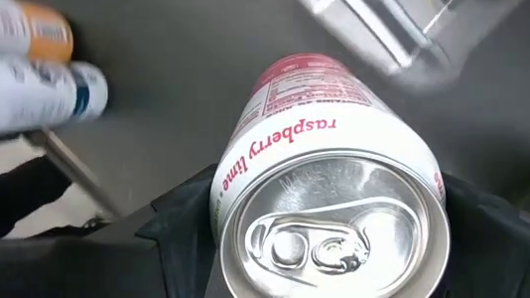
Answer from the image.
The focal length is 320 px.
What's the depth of the can located at column 329, row 219 in this frame? Reply in plain English.
=> In this image, the depth of the can located at column 329, row 219 is roughly 8.6 centimeters.
